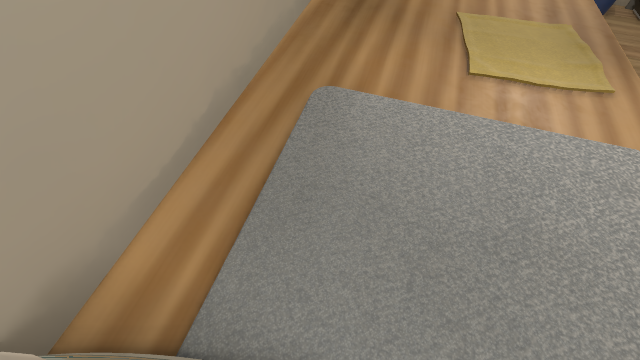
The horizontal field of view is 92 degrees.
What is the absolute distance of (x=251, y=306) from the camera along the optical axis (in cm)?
26.5

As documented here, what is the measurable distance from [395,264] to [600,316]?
0.178 metres

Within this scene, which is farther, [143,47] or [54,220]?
[143,47]

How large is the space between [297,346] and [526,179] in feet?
1.022

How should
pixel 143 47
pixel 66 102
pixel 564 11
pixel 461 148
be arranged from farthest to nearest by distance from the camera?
pixel 564 11 > pixel 461 148 > pixel 143 47 > pixel 66 102

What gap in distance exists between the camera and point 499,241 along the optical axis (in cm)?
31.2

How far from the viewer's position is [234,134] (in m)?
0.402

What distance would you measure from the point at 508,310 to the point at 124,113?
15.50 inches

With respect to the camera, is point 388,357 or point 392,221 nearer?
point 388,357

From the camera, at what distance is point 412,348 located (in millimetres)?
250

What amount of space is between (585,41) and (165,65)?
2.374 feet

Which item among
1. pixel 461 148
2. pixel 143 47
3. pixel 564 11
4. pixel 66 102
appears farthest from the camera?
pixel 564 11

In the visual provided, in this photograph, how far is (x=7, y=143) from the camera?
0.694ft

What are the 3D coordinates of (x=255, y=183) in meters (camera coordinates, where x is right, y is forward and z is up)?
(-0.073, 0.355, -0.004)

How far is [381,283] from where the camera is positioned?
28.2 centimetres

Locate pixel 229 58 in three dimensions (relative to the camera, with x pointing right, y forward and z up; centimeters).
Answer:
(-13.3, 46.0, 17.9)

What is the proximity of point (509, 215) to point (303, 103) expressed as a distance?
0.955 feet

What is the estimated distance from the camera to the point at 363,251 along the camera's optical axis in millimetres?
300

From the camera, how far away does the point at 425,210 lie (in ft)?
1.089

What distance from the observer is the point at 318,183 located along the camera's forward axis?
13.73 inches

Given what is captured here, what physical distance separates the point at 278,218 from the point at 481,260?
7.92 inches

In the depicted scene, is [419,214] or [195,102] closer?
[419,214]

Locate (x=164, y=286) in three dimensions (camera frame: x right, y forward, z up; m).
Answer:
(-0.139, 0.281, -0.096)
